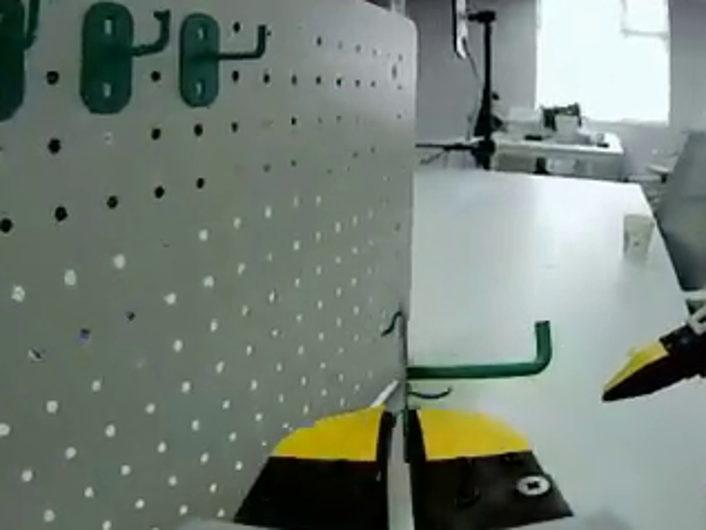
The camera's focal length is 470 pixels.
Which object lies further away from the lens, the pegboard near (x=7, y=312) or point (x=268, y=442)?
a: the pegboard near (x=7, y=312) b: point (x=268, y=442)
b: point (x=268, y=442)
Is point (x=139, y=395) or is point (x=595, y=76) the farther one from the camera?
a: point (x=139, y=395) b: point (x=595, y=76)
b: point (x=595, y=76)
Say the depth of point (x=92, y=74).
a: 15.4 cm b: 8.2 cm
a: 15.4 cm
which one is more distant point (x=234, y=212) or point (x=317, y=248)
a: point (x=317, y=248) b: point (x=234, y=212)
a: point (x=317, y=248)
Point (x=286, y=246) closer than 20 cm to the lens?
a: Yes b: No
b: No
